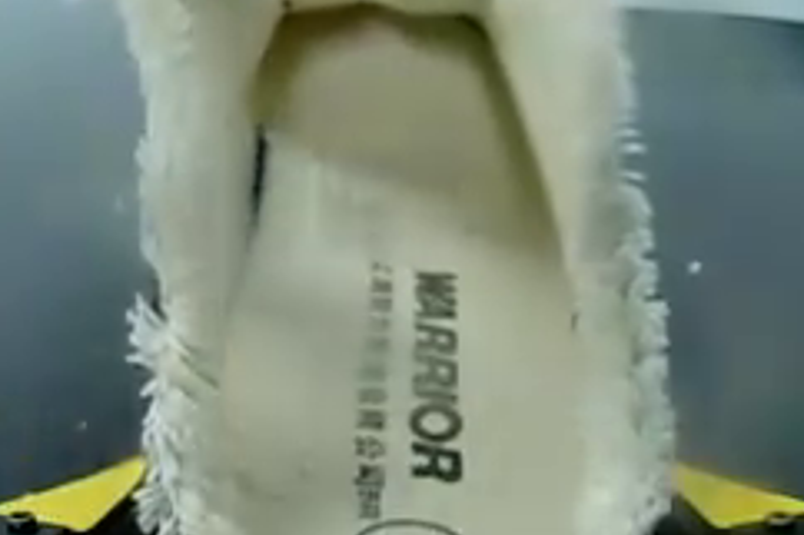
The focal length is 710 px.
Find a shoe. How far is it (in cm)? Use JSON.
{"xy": [400, 327], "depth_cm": 12.9}
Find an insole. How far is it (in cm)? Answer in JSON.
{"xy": [400, 400], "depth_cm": 11.8}
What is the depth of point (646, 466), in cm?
8.7
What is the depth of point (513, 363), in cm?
12.4
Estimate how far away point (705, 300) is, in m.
0.175
